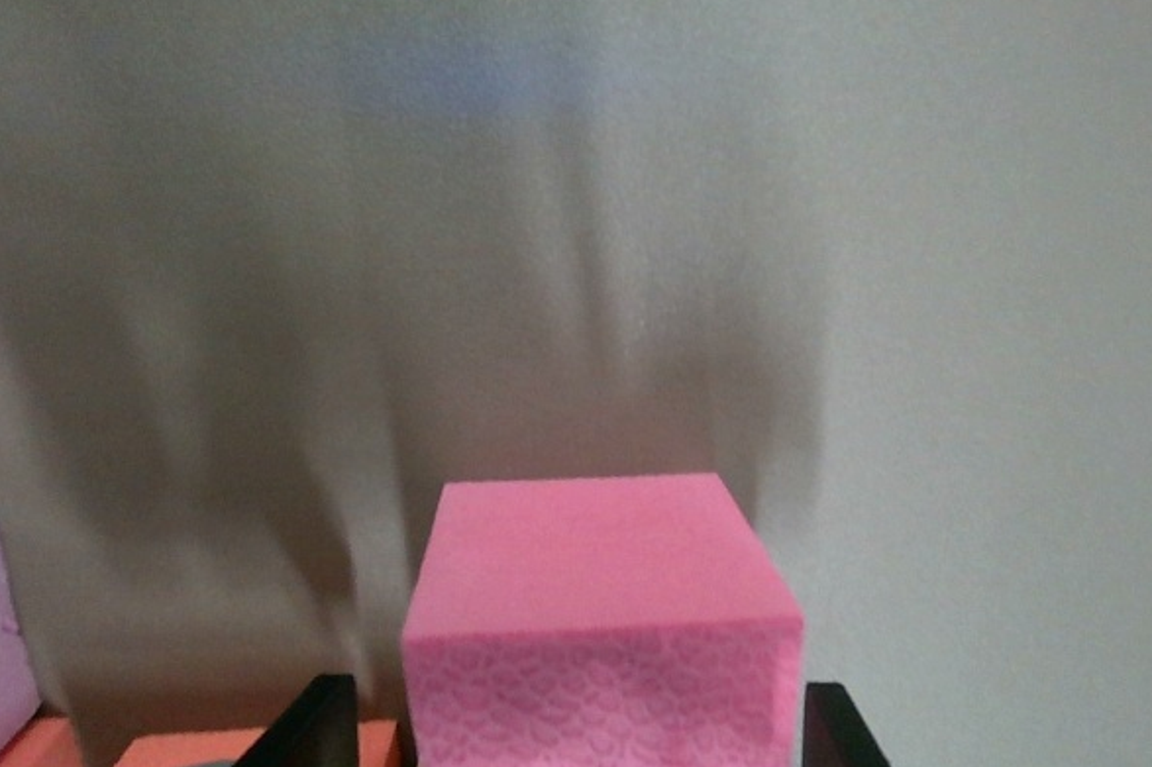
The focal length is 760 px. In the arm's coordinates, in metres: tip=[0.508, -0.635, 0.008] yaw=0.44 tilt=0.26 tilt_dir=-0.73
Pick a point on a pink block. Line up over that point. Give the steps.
Pink block: at (605, 630)
Spot straight below the gripper: (579, 672)
Offset right in the image: about 0.004 m
Offset up in the image: about 0.050 m
Image right, in the arm's axes = (cos(yaw), sin(yaw)) = (cos(0.44), sin(0.44)) = (0.905, 0.426)
Image up, in the arm's axes = (-sin(yaw), cos(yaw)) = (-0.426, 0.905)
Move = offset right * image right + offset up * image up = 0.004 * (0.905, 0.426) + 0.050 * (-0.426, 0.905) = (-0.018, 0.047) m
Goal = tip + move = (0.508, -0.635) + (-0.018, 0.047) = (0.490, -0.588) m
Distance to move = sqrt((-0.018)^2 + 0.047^2) = 0.050 m
Lined up before the move (within 0.02 m)? 0.050 >= 0.02, so no
